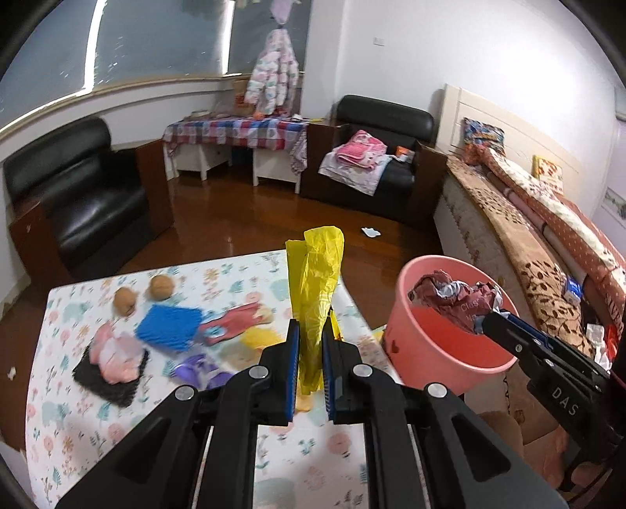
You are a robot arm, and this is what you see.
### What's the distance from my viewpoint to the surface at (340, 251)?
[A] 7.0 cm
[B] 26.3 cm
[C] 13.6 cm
C

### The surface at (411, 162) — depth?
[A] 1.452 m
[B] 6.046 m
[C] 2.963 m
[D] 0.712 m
A

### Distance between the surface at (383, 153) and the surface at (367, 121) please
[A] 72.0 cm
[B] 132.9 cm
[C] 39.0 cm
C

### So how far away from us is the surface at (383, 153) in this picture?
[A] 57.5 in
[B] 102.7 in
A

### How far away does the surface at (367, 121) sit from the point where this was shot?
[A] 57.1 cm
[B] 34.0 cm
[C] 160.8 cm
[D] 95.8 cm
C

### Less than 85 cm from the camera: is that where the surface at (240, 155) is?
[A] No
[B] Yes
A

